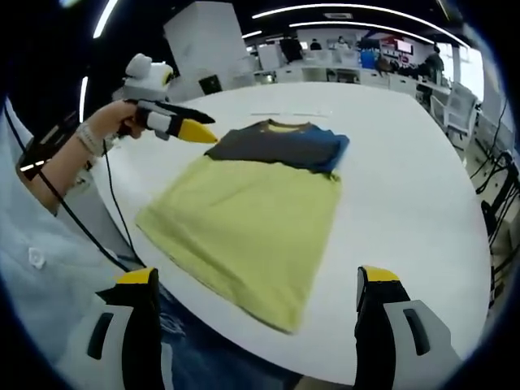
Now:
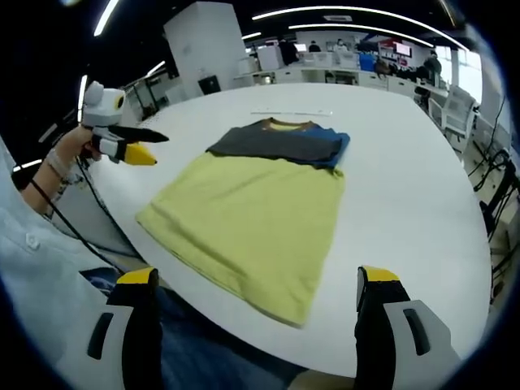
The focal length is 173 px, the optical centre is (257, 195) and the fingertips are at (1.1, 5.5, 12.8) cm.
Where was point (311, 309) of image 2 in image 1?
[302, 316]
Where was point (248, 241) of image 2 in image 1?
[242, 247]
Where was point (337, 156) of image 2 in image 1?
[335, 159]
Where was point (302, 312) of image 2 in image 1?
[294, 319]
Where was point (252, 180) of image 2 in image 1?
[249, 185]
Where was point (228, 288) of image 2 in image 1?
[222, 294]
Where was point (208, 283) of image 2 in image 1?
[203, 288]
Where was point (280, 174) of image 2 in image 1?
[277, 178]
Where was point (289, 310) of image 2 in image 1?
[281, 317]
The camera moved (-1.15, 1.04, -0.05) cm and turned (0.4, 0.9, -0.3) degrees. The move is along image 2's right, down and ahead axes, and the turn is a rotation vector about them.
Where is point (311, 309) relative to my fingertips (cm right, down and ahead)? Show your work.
In image 1: (302, 316)
Lens distortion: too large to triangulate
Depth ≈ 14.6 cm
Right of the camera ≈ 5.7 cm
Down from the camera ≈ 12.1 cm
From the fingertips = (right, down, depth) − fingertips = (5.7, 12.1, 14.6) − (1.1, 5.5, 12.8) = (4.6, 6.6, 1.8) cm
Would closing now pinch that exact spot? no
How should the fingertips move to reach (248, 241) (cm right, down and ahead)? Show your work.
In image 1: (242, 247)
Lens distortion: small
With the camera's turn undone = (242, 247) rotated by (-0.4, -0.9, 0.3) degrees = (239, 248)
Parallax in x = 239 − 248 = -9 px, too small to triangulate
Depth ≈ 22.5 cm
Right of the camera ≈ -1.2 cm
Down from the camera ≈ 6.3 cm
From the fingertips = (right, down, depth) − fingertips = (-1.2, 6.3, 22.5) − (1.1, 5.5, 12.8) = (-2.3, 0.8, 9.7) cm
Would closing now pinch that exact spot? no
